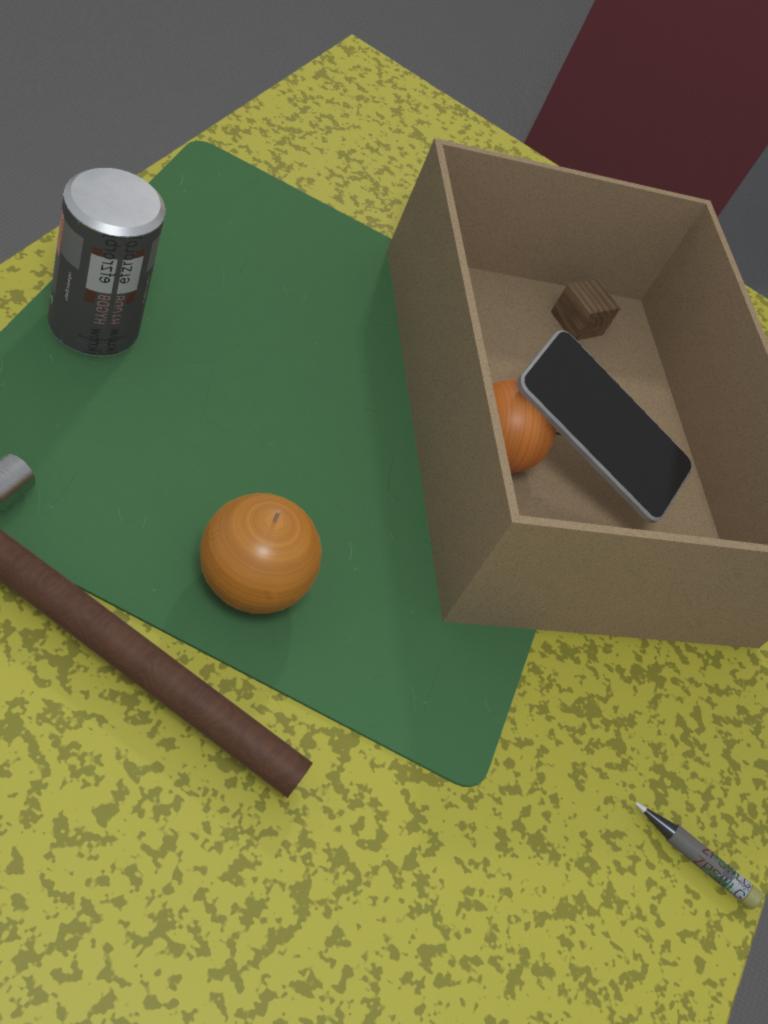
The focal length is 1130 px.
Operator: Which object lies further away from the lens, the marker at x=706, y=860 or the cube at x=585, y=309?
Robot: The cube.
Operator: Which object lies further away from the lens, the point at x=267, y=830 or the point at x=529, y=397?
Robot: The point at x=529, y=397.
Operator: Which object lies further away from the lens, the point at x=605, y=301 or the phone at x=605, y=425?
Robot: The point at x=605, y=301.
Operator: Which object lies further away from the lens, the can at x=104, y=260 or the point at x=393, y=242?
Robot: The point at x=393, y=242.
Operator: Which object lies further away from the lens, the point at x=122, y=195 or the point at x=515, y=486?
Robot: The point at x=515, y=486.
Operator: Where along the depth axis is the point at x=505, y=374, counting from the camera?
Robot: Roughly 95.1 cm.
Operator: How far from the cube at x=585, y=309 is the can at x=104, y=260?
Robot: Roughly 42.9 cm.
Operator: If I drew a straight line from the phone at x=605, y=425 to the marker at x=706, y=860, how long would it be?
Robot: Roughly 31.5 cm.
